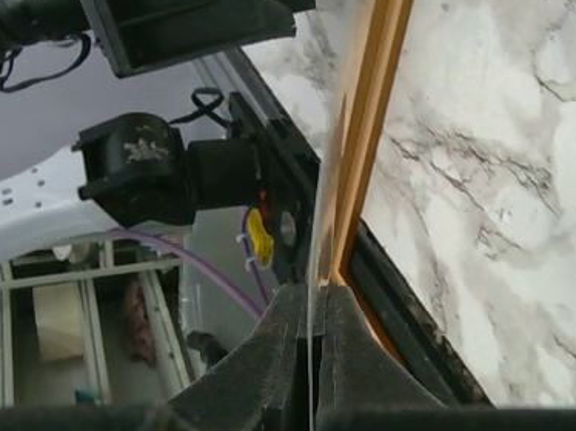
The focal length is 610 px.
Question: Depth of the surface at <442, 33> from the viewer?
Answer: approx. 29.0 cm

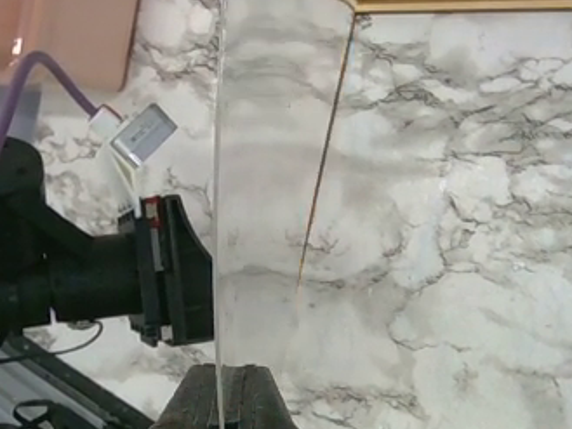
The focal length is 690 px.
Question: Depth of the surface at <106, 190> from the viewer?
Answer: approx. 67.4 cm

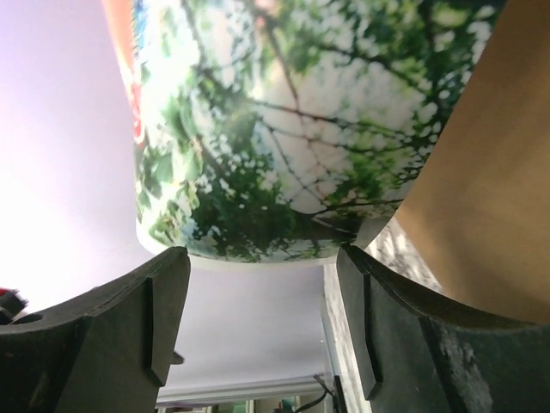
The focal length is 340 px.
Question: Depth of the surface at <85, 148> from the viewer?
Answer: approx. 58.8 cm

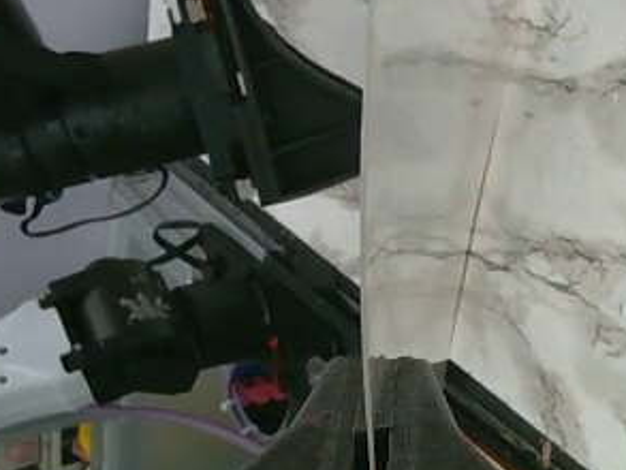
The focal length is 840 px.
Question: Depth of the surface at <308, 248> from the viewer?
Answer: approx. 58.5 cm

